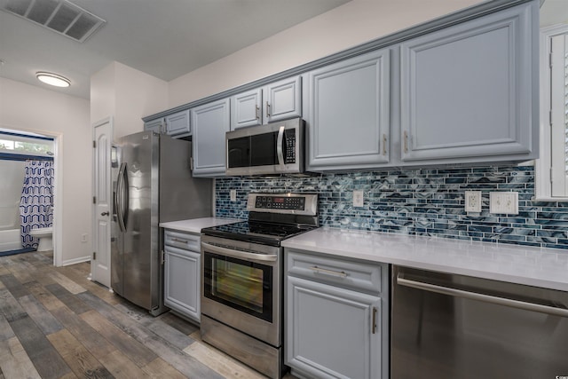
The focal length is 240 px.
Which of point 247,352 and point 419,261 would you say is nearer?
point 419,261

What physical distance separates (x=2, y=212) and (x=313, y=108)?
6524 mm

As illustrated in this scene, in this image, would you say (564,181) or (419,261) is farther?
(564,181)

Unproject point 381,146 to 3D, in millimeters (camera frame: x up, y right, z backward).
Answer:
(269, 613, -1513)

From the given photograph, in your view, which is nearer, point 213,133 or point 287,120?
point 287,120

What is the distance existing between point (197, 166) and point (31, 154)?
4.88 m

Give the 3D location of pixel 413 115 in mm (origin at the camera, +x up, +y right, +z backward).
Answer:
(437, 766, -1421)

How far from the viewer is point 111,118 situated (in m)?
2.91

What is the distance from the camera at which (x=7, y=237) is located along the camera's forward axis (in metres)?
4.45

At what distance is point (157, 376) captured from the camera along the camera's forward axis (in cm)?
157

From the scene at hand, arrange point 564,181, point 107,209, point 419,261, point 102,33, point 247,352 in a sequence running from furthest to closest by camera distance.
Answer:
point 107,209
point 102,33
point 247,352
point 564,181
point 419,261

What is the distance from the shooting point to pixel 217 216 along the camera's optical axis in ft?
9.27

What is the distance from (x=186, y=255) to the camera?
84.2 inches

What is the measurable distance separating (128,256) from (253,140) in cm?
182

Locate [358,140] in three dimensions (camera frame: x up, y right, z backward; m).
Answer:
(0.33, 0.50, -1.60)

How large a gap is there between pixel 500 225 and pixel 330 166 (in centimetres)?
107

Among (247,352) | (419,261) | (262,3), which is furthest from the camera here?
(262,3)

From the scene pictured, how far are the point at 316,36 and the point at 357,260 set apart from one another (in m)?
2.02

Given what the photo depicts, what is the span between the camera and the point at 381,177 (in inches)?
71.1

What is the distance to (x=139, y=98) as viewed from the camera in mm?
3189

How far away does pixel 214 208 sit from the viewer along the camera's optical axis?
2867 millimetres

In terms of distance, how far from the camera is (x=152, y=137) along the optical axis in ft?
7.48

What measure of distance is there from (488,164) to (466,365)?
1.02 meters
